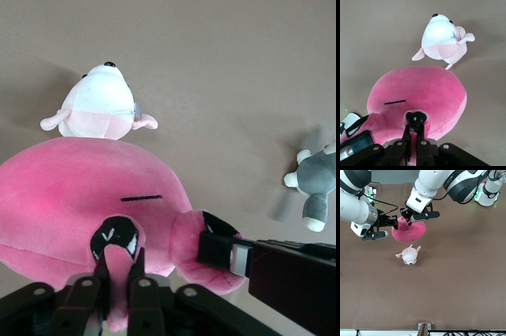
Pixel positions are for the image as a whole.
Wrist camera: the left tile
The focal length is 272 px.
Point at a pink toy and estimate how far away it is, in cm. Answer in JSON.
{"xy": [68, 197], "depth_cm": 18.6}
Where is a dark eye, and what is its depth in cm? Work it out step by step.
Position in the image: (117, 237)
Edge pixels: (91, 238), (137, 237)
Size in pixels = sqrt((137 - 91)^2 + (238 - 237)^2) = 46 px
Actual size ≈ 2.6 cm
Distance from the camera = focal length * actual size / size in pixels = 272 * 2.6 / 46 = 15.4 cm
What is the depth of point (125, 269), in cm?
13.1
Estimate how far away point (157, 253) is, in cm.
18.6
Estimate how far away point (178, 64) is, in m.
0.55
